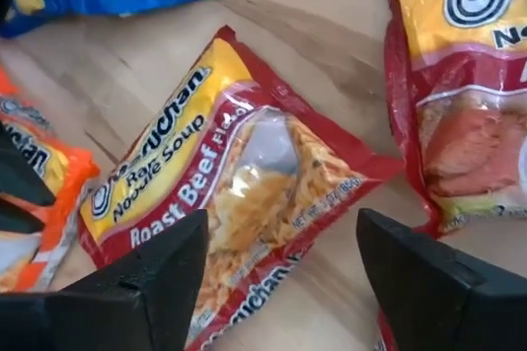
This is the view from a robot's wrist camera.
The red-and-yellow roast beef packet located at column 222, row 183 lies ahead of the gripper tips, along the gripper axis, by 2.7 cm.
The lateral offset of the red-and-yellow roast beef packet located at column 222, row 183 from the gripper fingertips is 2.5 cm to the left.
